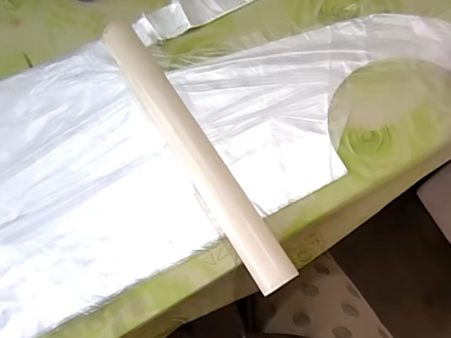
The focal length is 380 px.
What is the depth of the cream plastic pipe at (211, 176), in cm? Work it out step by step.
Edge pixels: (109, 26), (282, 285)
Actual size ~ 34.7 cm
Size in pixels = sqrt((282 - 109)**2 + (285 - 26)**2) = 311 px
Depth = focal length * actual size / size in pixels = 380 * 34.7 / 311 = 42.4 cm
